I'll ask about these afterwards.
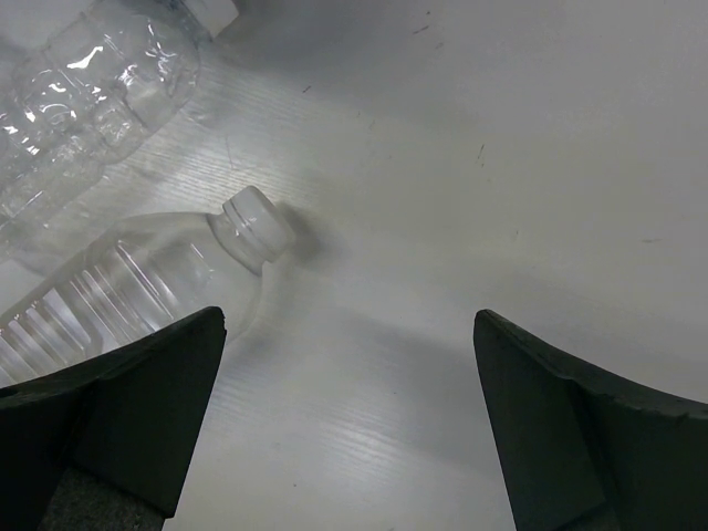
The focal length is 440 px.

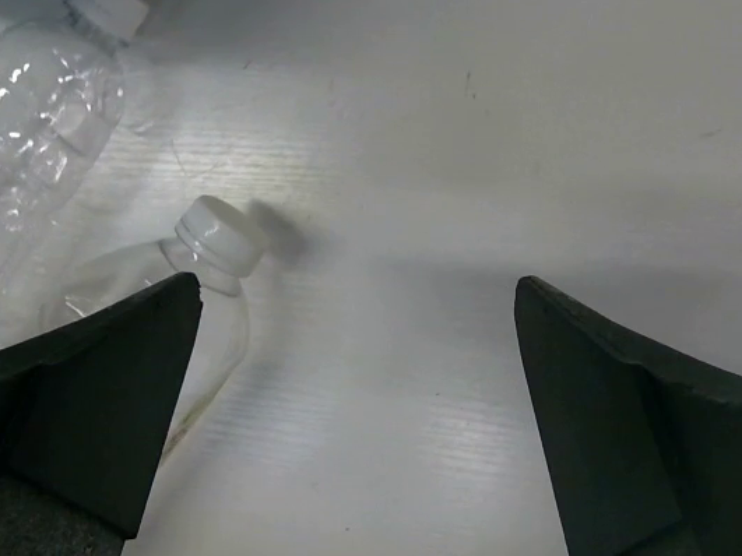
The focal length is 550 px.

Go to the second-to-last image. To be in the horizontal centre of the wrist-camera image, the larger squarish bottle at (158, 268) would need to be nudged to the right.
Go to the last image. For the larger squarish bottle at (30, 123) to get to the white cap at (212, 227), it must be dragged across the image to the right.
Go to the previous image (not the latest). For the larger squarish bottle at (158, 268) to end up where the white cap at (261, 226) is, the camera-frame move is 47 mm right, 21 mm up and 10 mm forward.
